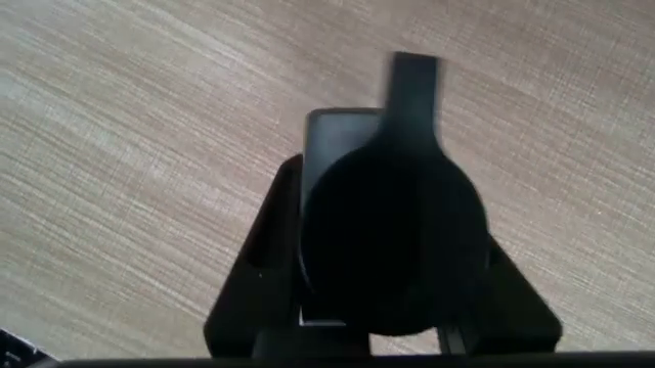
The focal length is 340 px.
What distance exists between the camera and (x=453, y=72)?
18.9cm

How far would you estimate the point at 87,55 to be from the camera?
0.631 ft

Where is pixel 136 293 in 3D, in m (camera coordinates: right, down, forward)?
(-0.106, 0.064, 0.184)

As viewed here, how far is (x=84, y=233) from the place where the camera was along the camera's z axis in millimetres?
186

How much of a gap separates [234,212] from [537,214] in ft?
0.547

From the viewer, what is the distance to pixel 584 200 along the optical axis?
183mm

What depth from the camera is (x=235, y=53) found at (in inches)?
7.55

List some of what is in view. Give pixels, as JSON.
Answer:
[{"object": "box", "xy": [338, 143]}]

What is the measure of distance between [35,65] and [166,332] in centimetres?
17.1

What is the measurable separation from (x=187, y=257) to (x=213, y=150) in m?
0.061

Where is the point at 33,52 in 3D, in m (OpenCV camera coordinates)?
(-0.171, -0.073, 0.193)

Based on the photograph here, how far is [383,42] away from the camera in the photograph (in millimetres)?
191

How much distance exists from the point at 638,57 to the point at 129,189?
0.970ft

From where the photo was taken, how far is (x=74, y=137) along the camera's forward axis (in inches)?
7.46

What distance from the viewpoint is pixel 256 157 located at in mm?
188
